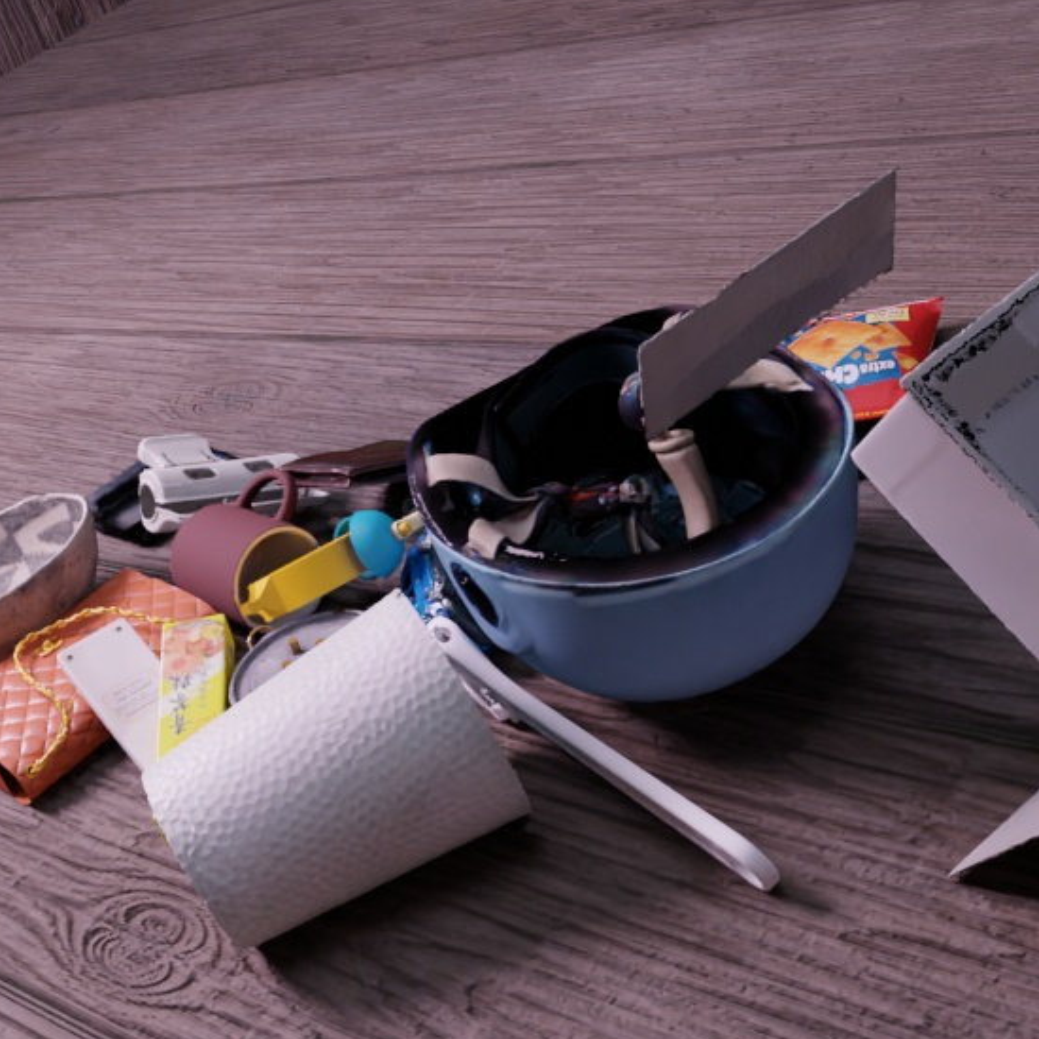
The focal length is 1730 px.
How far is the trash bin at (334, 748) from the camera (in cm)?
88.2
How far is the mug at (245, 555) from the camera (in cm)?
115.5
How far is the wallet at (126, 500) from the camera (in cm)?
136.9
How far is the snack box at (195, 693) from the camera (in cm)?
101.7
